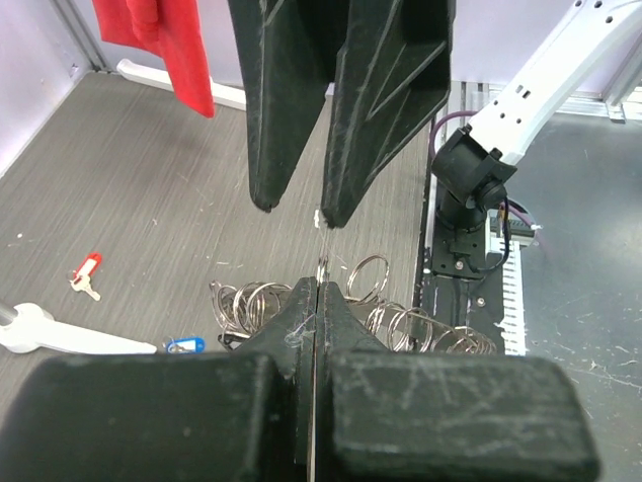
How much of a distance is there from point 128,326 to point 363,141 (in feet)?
1.589

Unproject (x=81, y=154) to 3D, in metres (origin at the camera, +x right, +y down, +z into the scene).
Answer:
(-0.419, -0.151, 0.687)

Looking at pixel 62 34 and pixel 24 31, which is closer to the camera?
pixel 24 31

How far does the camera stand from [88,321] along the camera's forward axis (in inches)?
20.46

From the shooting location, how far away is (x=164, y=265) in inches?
22.02

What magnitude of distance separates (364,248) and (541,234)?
0.249 metres

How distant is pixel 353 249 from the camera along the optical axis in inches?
22.00

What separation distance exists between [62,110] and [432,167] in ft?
2.312

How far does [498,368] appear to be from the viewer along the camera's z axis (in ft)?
0.114

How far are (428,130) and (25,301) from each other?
0.665 meters

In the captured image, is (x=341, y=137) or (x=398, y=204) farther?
(x=398, y=204)

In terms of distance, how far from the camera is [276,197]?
0.153 metres

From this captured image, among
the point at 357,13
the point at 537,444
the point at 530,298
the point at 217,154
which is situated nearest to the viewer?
the point at 537,444

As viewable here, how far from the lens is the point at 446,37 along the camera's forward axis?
146mm

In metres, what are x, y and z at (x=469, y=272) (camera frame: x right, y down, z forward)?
(0.194, 0.042, 0.519)

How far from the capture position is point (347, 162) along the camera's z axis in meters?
0.130

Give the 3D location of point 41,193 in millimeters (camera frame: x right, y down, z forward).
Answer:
(-459, -77, 643)

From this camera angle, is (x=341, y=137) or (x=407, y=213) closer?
(x=341, y=137)

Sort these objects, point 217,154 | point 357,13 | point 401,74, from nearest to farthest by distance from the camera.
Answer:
point 357,13, point 401,74, point 217,154

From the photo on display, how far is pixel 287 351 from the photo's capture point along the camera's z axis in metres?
0.081

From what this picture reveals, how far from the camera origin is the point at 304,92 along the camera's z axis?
16.0 centimetres

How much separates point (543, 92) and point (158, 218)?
0.529 meters

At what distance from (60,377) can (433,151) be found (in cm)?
65.3
